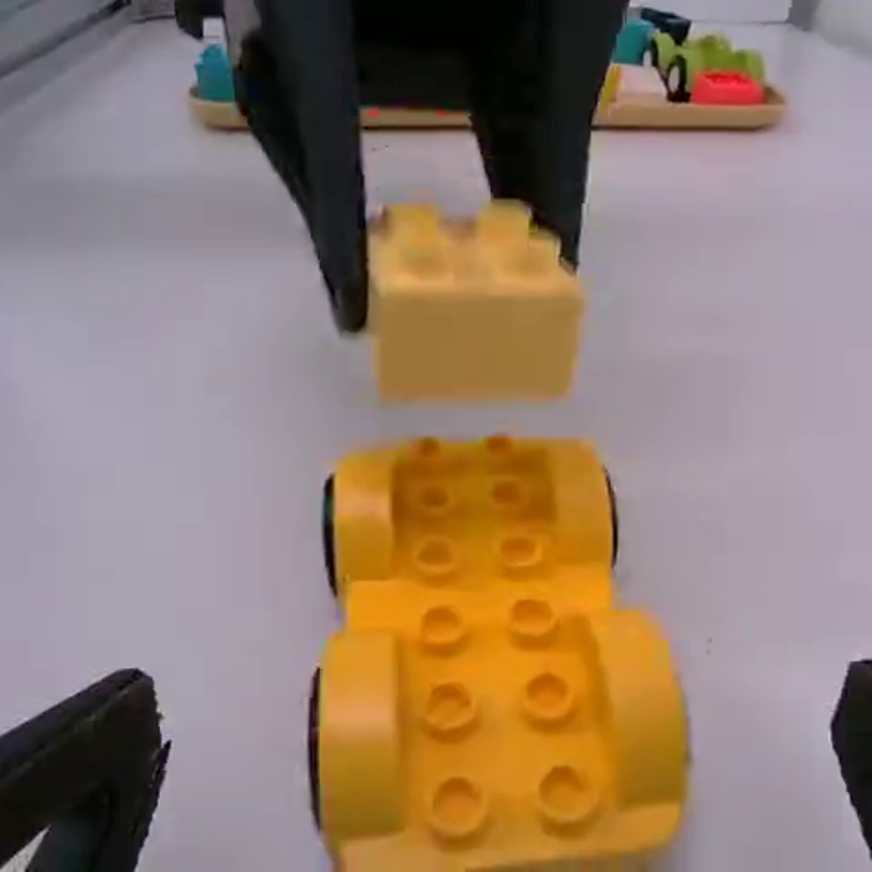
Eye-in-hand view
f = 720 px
The in-plane displacement between the gripper axis and the small pale yellow block @ (x=476, y=307) amounts to 0.4 centimetres to the left and 4.5 centimetres up.
Relative to the camera, the small pale yellow block @ (x=476, y=307) sits at a depth of 10.7 centimetres.
